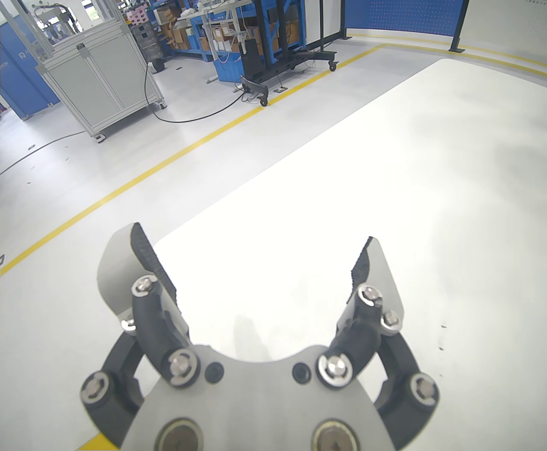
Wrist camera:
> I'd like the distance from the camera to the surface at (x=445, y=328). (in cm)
It's about 20.2 cm away.
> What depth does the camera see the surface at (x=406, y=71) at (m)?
About 1.875 m from the camera.
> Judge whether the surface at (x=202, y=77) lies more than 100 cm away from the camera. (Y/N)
Y
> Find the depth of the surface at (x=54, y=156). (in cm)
It's about 228.8 cm away.
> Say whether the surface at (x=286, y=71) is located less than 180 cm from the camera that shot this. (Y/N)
N
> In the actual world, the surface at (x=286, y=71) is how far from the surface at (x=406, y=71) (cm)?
approx 128.1 cm
